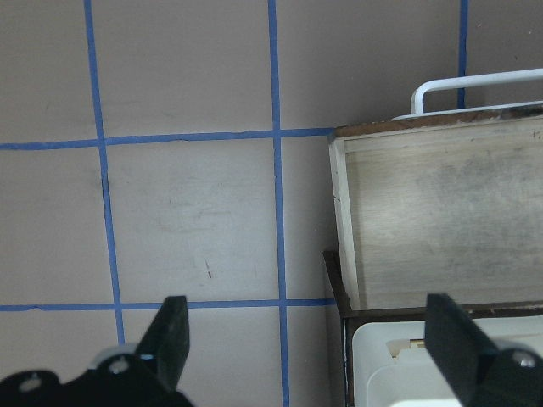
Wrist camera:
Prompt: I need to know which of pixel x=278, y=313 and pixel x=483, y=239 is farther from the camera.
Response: Pixel x=278, y=313.

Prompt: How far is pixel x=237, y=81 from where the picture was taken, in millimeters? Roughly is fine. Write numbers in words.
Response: Five hundred fifteen millimetres.

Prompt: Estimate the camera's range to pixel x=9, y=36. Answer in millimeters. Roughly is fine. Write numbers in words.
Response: Five hundred eighteen millimetres.

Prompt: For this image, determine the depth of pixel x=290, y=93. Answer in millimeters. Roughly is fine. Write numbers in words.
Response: Five hundred fifteen millimetres.

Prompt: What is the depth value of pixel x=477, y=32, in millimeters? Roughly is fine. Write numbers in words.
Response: Four hundred ninety-six millimetres.

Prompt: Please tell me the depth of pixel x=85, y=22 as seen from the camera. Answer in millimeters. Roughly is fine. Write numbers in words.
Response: Five hundred twelve millimetres.

